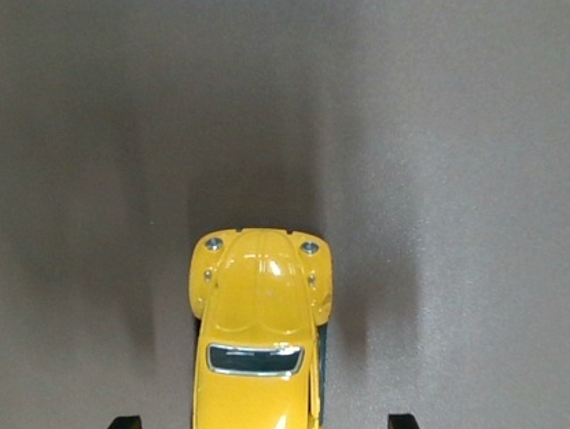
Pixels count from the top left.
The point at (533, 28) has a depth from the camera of 7.1 inches.
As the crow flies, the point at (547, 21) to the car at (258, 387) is 6.0 inches.
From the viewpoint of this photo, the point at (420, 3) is 7.1 inches away.
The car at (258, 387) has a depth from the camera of 5.7 inches.
